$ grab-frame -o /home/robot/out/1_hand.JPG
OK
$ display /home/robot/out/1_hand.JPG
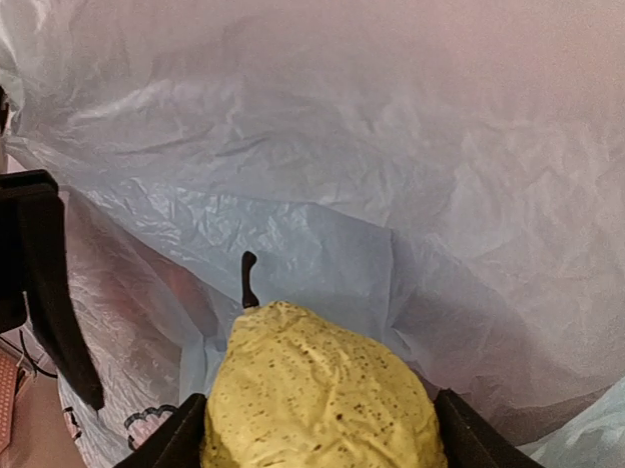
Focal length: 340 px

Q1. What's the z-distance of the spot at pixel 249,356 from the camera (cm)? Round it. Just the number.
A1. 8

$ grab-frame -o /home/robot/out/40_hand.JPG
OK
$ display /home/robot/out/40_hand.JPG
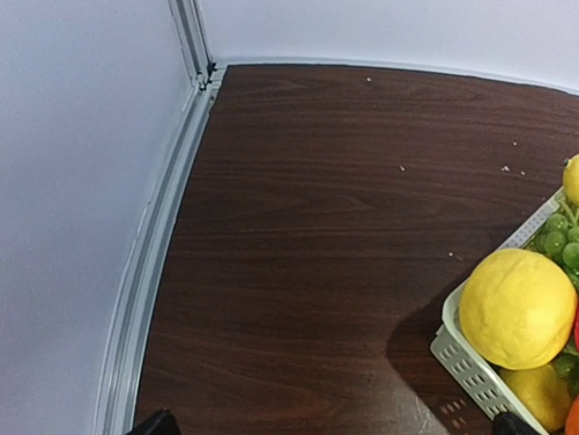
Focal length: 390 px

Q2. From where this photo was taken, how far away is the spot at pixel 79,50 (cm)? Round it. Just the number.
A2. 29

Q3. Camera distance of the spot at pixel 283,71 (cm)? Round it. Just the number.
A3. 52

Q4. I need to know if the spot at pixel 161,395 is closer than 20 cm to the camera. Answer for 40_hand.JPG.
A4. no

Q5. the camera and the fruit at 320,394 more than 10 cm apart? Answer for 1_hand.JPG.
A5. no

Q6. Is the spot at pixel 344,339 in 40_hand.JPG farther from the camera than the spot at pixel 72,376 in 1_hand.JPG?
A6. yes

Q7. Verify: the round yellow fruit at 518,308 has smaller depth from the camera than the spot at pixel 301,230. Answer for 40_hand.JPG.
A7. yes

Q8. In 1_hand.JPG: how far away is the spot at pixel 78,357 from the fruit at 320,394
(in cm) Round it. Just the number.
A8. 8

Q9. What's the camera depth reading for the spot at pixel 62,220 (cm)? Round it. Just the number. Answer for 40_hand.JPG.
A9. 29

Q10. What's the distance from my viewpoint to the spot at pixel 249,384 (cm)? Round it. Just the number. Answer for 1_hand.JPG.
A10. 7

